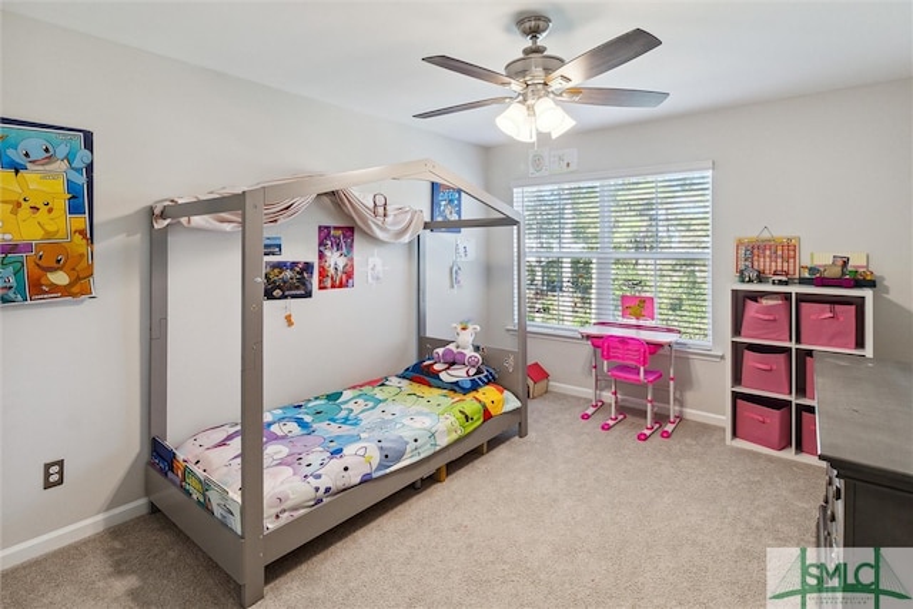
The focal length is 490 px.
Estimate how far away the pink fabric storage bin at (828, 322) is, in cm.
309.8
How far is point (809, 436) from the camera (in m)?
3.219
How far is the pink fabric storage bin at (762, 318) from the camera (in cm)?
332.6
